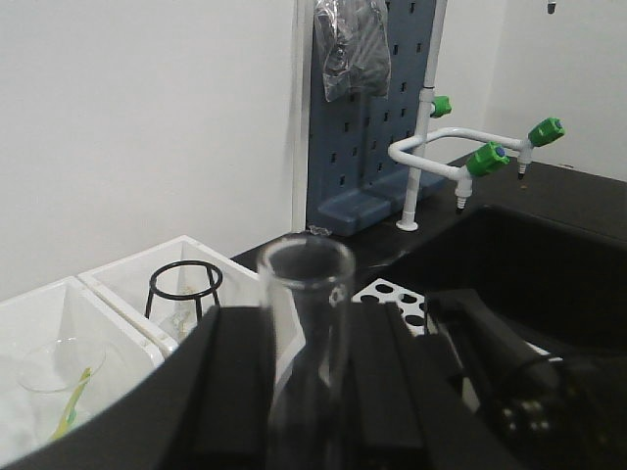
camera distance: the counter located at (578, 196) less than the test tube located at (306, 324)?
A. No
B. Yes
A. No
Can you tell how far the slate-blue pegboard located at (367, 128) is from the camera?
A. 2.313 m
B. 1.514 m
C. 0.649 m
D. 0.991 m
D. 0.991 m
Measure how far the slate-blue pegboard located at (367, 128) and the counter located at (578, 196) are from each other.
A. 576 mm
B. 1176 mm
A. 576 mm
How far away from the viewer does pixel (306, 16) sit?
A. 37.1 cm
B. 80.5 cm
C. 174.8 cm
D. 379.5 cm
B. 80.5 cm
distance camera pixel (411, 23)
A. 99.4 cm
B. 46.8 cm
A. 99.4 cm
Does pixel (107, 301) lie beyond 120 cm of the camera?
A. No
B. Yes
A. No
